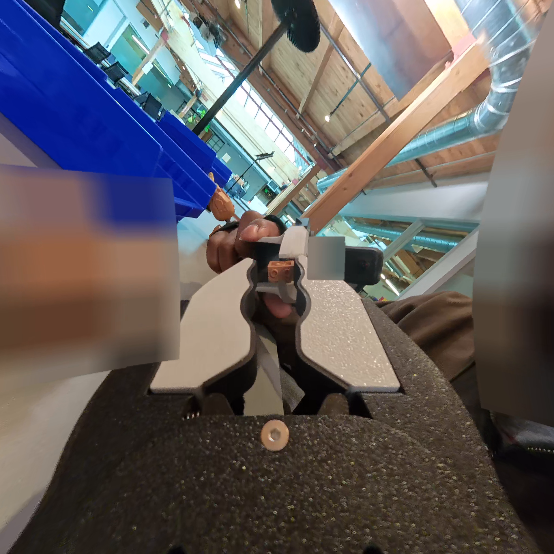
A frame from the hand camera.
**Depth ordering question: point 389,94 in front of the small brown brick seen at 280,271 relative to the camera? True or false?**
false

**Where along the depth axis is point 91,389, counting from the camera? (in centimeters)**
I'd say 12.6 cm.

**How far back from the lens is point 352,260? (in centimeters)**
Estimated at 27.5 cm.

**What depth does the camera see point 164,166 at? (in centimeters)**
The camera is 45.1 cm from point 164,166.

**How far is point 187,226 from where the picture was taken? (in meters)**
Roughly 0.475 m.

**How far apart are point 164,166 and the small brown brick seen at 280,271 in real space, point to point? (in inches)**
My estimate is 16.9 in.

